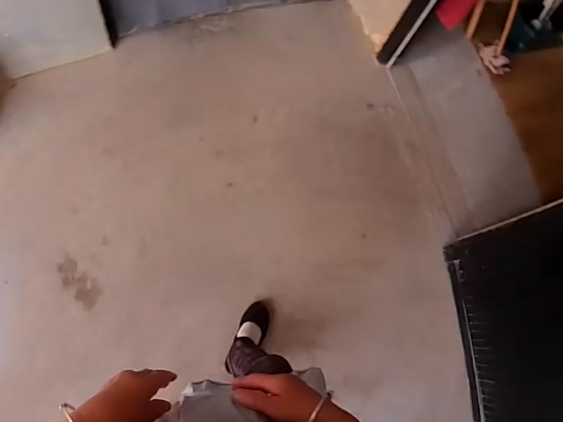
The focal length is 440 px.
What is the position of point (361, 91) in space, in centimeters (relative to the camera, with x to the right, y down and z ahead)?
(30.3, -44.7, 157.0)

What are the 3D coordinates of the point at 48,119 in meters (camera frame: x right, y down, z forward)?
(-0.826, -0.314, 1.354)

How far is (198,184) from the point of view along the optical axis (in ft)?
4.523

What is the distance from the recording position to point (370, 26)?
63.27 inches

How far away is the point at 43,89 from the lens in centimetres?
139.5

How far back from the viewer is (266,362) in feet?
2.780

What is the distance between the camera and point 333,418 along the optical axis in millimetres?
427

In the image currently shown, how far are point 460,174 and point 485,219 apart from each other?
0.659 feet

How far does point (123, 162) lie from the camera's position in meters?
1.358

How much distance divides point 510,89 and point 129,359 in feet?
6.588

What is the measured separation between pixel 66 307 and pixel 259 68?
1075 millimetres

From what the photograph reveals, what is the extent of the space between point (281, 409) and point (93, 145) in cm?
119.7

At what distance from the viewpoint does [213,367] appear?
4.129 ft

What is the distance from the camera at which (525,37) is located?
66.14 inches

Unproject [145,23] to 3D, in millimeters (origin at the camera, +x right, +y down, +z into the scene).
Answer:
(-507, -693, 1445)

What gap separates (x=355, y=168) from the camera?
149.5cm
